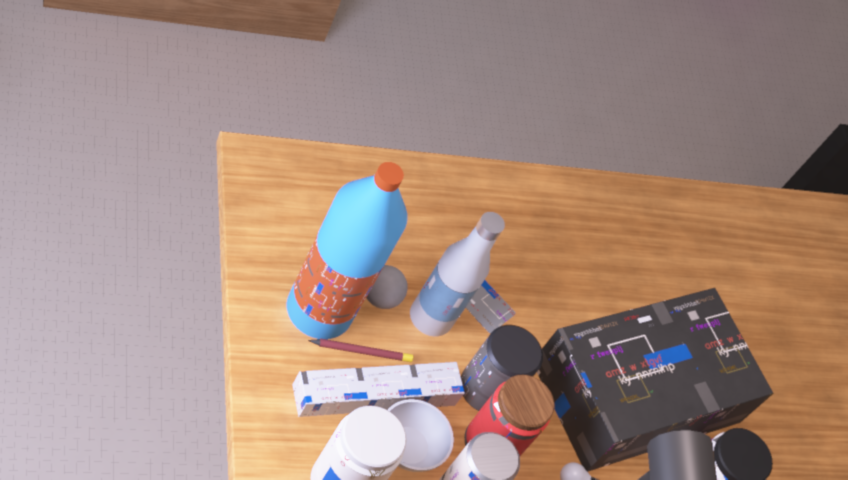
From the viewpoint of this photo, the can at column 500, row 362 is 178 centimeters away.
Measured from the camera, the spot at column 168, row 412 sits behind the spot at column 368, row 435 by 110 centimeters.
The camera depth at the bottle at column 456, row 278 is 179 centimeters.
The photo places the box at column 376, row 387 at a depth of 179 centimeters.
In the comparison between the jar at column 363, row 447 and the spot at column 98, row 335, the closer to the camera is the jar at column 363, row 447.
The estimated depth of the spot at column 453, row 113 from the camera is 334 centimeters.
